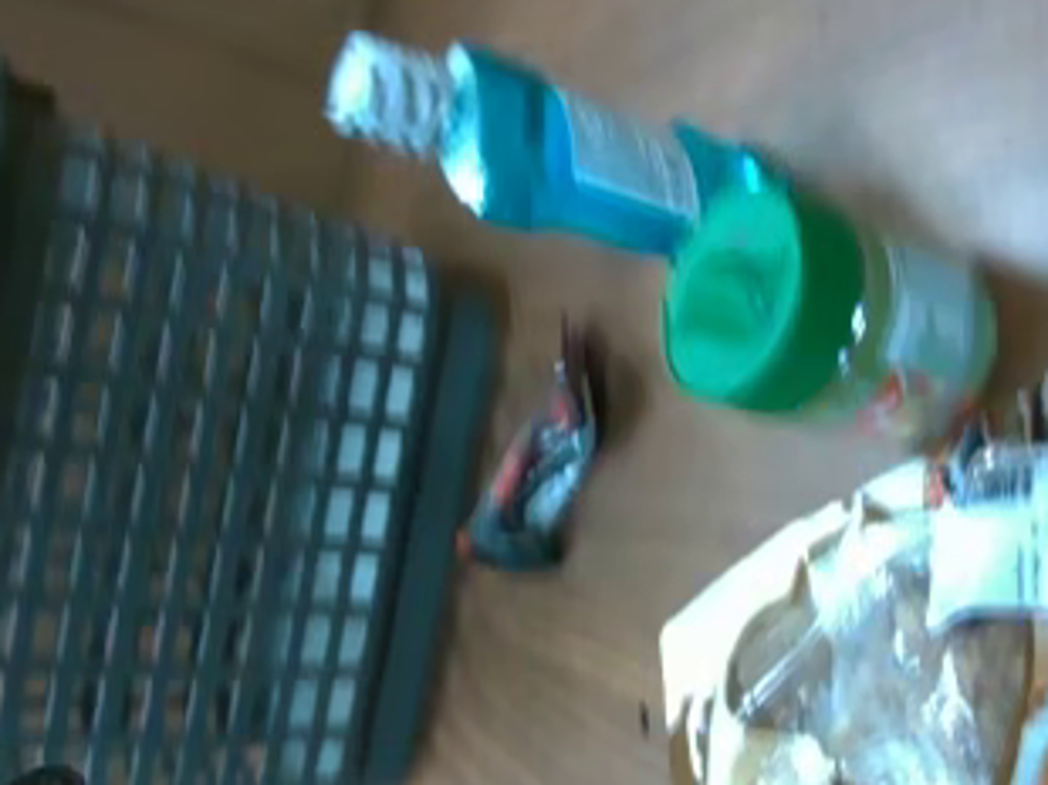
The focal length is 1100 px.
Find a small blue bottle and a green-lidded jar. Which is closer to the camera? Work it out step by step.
Small blue bottle: pixel (559, 167), depth ≈ 38.2 cm
Green-lidded jar: pixel (829, 326), depth ≈ 29.5 cm
Depths: 29.5 < 38.2
Closer to the camera: green-lidded jar
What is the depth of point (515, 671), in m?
0.56
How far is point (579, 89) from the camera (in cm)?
62.0
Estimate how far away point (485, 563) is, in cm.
55.8
